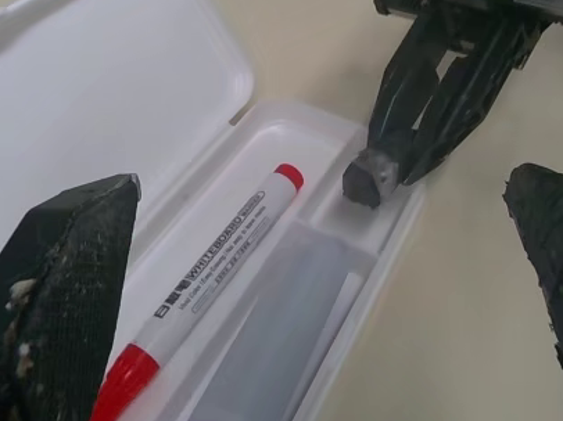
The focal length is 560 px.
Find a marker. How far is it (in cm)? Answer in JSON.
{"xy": [149, 353], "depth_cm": 17.9}
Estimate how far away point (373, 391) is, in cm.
17.7
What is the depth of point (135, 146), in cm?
21.5
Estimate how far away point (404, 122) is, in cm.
20.8
